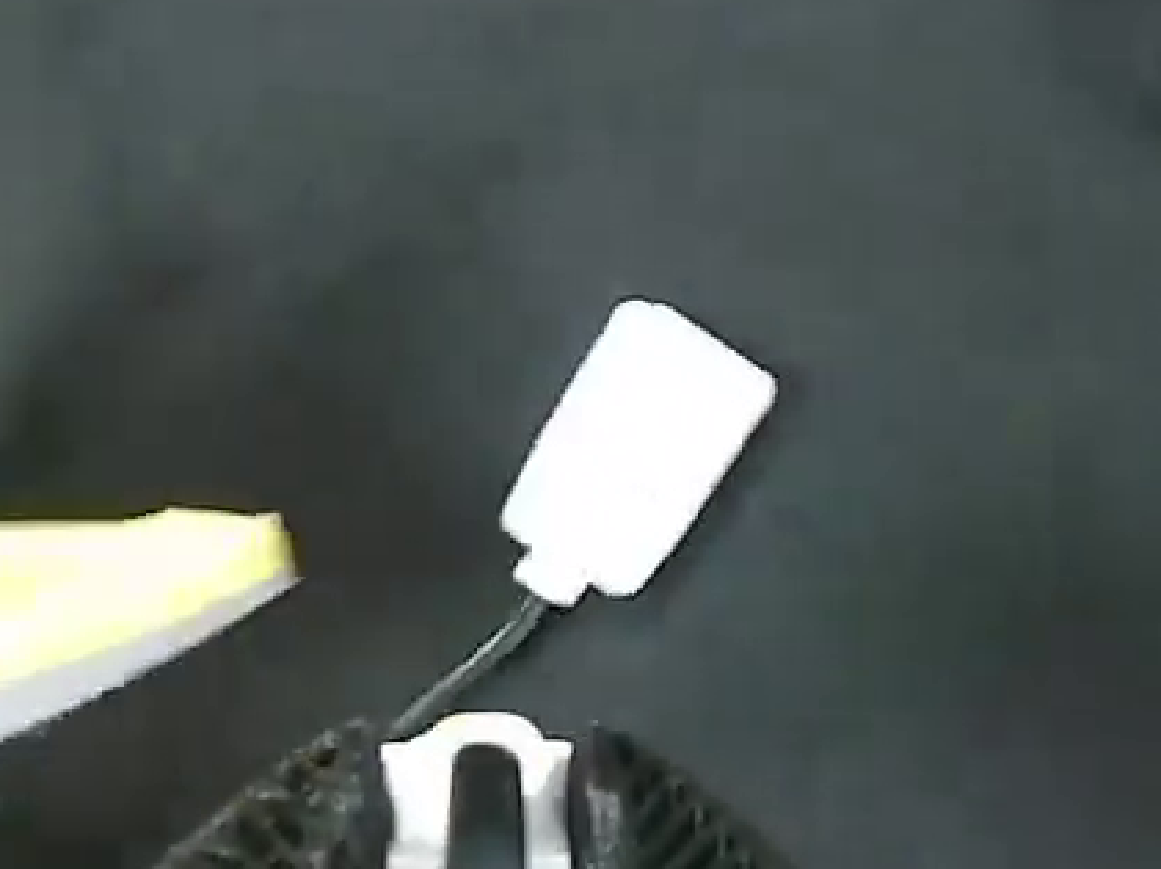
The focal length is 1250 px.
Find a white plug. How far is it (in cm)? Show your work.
Location: (660, 406)
Edges: (535, 594), (708, 335)
Apparent span = sqrt((708 - 535)^2 + (594 - 335)^2) = 311 px
Real span: about 5.8 cm
Depth = focal length * real span / apparent span = 1250 * 5.8 / 311 = 23.3 cm
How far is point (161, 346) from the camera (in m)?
0.245
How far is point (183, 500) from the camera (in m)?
0.251
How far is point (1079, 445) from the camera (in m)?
0.246
